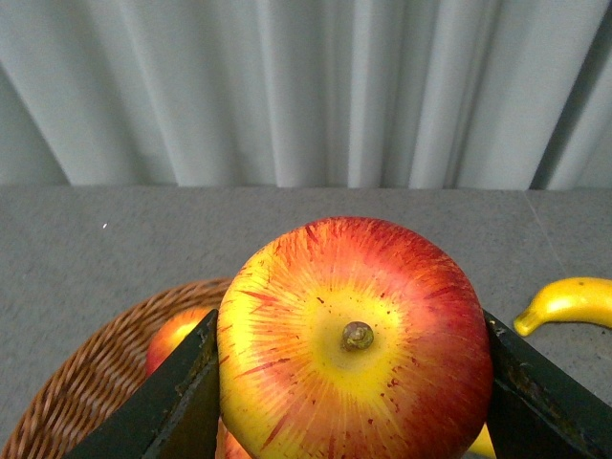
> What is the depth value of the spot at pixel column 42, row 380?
33.1 cm
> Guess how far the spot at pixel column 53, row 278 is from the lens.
41.8 cm
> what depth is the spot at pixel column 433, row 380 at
7.5 cm
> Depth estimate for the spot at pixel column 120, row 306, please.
38.5 cm
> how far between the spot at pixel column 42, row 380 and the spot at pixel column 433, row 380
37.4 cm
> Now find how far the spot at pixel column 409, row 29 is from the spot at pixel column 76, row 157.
45.7 cm
